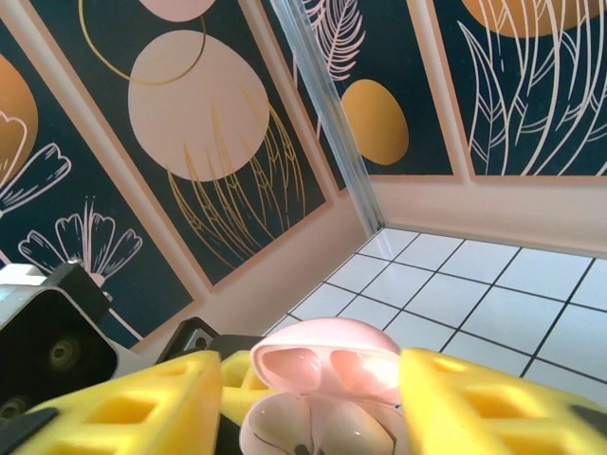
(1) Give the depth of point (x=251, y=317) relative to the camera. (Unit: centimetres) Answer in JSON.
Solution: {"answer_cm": 75.7}
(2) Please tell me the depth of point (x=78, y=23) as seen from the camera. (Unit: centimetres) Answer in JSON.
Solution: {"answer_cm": 53.8}
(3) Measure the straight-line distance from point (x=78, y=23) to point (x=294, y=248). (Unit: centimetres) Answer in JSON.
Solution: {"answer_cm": 53.0}
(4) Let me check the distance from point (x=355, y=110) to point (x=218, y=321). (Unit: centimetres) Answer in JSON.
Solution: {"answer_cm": 50.4}
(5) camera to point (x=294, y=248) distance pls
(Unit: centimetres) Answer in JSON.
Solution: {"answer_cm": 80.3}
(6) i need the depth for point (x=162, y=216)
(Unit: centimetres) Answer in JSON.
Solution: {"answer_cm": 64.2}
